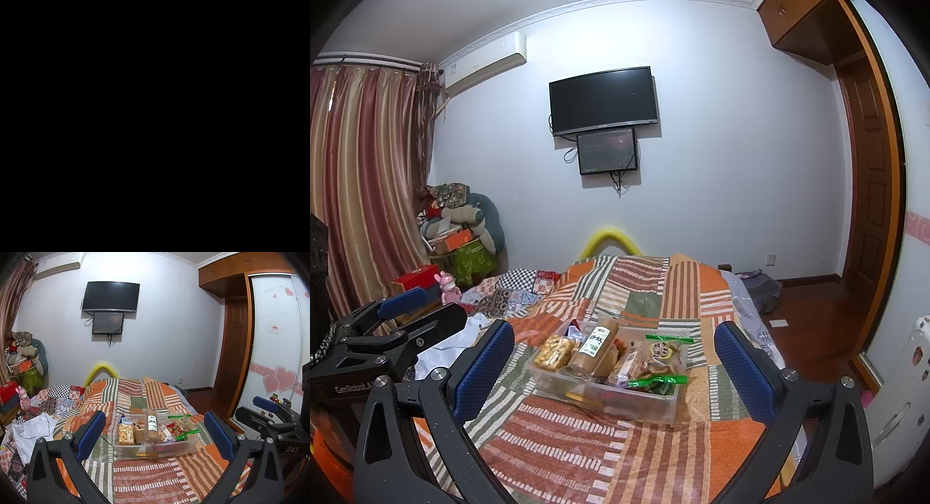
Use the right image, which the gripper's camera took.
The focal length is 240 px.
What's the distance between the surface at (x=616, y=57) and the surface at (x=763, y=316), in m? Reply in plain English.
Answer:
The estimated distance from the surface at (x=763, y=316) to the surface at (x=616, y=57) is 2.077 meters.
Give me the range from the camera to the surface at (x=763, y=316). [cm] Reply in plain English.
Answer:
The surface at (x=763, y=316) sits 135.9 centimeters from the camera.
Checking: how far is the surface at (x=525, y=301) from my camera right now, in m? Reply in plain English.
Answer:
From the lens, the surface at (x=525, y=301) is about 1.116 meters away.
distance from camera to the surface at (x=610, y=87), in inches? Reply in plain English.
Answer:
The z-distance from the camera to the surface at (x=610, y=87) is 51.4 inches.
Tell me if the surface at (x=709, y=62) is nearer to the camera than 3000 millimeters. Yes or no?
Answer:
yes
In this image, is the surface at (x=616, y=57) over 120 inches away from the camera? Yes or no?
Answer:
no
